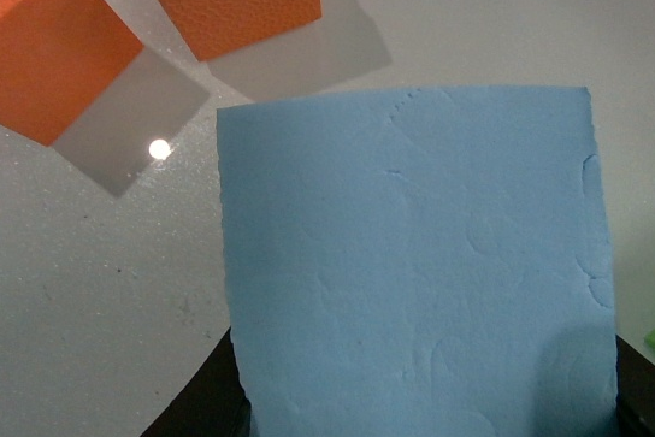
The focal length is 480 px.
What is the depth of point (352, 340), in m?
0.065
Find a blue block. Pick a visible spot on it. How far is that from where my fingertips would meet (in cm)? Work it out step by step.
Where the fingertips would meet: at (386, 259), depth ≈ 10.2 cm
Blue block: at (418, 252), depth ≈ 6.7 cm
Ahead = object depth − fingertip depth = 6.7 − 10.2 = -3.5 cm
Right of the fingertips ≈ 0.1 cm
Down from the fingertips ≈ -0.8 cm
Straight-line distance = √(ahead² + right² + down²) = √((-3.5)² + 0.1² + (-0.8)²) = 3.6 cm
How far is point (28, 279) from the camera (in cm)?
19.1
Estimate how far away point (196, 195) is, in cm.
20.1
